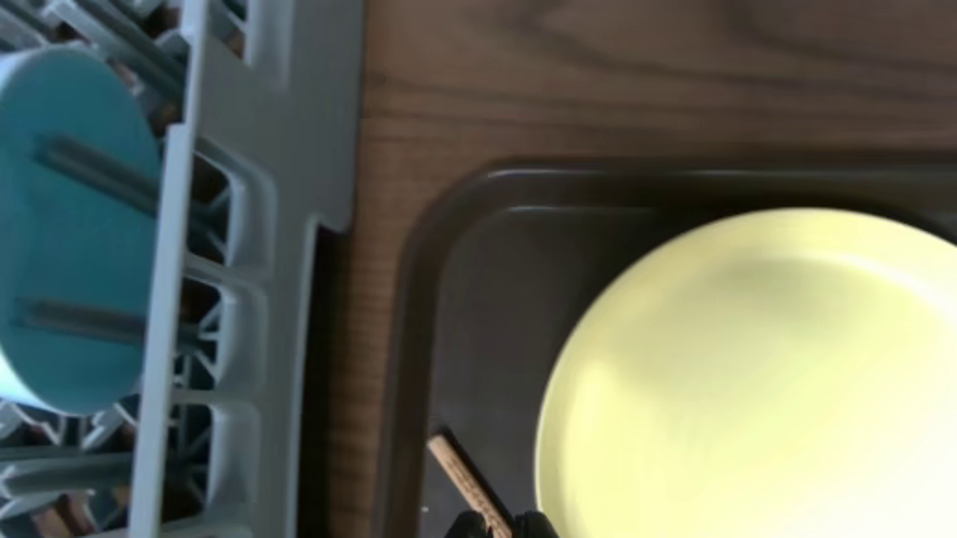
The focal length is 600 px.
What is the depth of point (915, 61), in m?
0.234
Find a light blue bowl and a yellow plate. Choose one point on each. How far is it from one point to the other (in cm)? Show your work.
Light blue bowl: at (8, 243), depth: about 15.8 cm
Yellow plate: at (802, 426), depth: about 20.7 cm
Offset across the image: about 24.3 cm
Depth offset = 20.7 - 15.8 = 4.9 cm
Distance = sqrt(offset across the image^2 + depth offset^2) = sqrt(24.3^2 + 4.9^2) = 24.8 cm
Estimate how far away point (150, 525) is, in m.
0.155
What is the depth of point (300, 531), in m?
0.253
